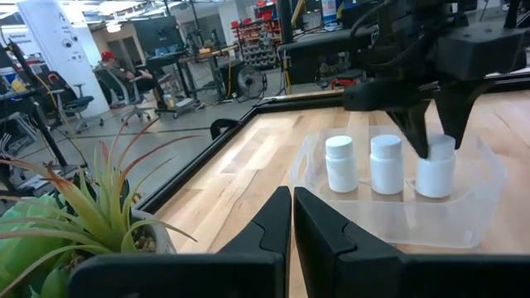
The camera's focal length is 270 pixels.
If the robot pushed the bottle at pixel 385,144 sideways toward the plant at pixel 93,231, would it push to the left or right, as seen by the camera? left
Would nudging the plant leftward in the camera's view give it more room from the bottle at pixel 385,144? yes
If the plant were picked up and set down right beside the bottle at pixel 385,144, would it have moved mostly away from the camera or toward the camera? away from the camera
